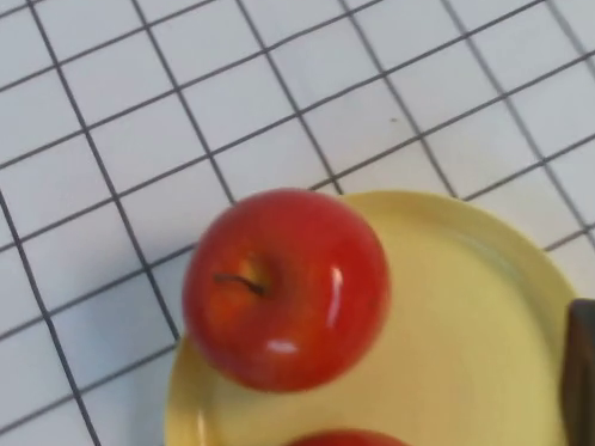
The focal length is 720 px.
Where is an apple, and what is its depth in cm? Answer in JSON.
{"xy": [288, 285], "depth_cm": 26.6}
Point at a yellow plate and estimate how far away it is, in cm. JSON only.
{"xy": [458, 377], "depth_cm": 33.8}
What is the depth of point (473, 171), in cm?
36.5
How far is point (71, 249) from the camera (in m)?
0.357
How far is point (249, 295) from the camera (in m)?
0.268
